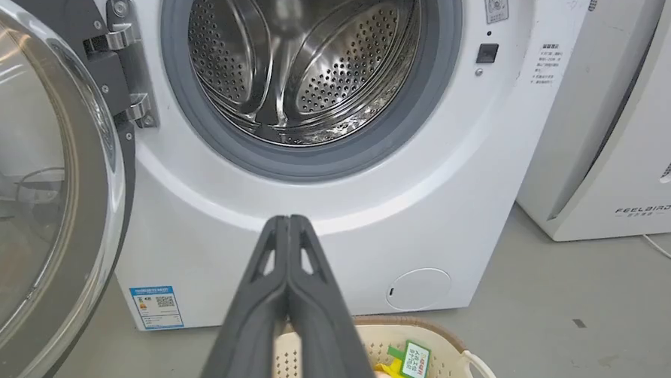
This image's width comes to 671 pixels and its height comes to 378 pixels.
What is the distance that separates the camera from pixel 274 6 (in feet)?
2.373

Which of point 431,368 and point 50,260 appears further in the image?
point 431,368

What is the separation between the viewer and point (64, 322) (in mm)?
249

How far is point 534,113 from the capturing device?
1.619ft

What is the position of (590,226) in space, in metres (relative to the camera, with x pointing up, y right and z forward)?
(-0.087, 0.583, 0.888)

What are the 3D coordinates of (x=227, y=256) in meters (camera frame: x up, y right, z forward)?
(-0.103, -0.165, 0.538)

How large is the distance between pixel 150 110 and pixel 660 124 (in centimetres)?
88.9

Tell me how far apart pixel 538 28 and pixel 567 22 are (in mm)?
33

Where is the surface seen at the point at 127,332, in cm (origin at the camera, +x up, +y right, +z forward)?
(-26.9, -39.0, 63.4)

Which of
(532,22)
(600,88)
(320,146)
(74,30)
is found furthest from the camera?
(600,88)

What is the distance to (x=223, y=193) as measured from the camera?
500mm

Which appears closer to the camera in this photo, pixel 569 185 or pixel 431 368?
pixel 431 368

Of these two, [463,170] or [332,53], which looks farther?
[332,53]

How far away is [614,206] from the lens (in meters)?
0.859

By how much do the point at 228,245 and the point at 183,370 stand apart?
25.3 cm

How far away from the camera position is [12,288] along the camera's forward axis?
0.269 metres

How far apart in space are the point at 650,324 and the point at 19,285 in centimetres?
100.4

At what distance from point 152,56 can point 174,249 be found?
10.62 inches

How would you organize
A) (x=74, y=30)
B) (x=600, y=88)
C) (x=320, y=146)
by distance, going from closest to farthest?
(x=74, y=30) → (x=320, y=146) → (x=600, y=88)

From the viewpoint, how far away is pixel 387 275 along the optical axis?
619 millimetres

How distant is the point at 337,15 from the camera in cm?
75.0

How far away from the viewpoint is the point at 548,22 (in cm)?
43.1

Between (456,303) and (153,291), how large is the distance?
1.763 ft
